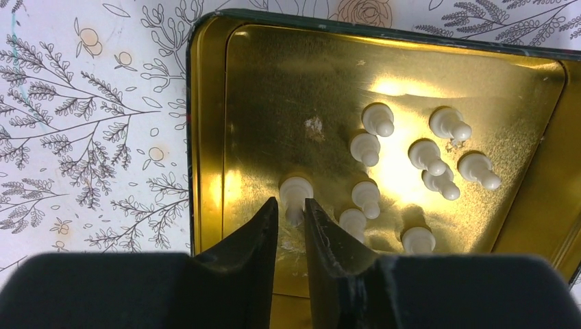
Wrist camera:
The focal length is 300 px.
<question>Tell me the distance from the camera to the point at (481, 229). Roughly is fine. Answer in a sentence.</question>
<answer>In this image, the depth of the point at (481, 229) is roughly 18 centimeters.</answer>
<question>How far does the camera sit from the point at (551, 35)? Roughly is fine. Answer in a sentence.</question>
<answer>The distance from the camera to the point at (551, 35) is 14 centimeters.</answer>
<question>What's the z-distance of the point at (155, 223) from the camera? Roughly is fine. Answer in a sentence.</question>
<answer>The estimated depth of the point at (155, 223) from the camera is 20 centimeters.</answer>
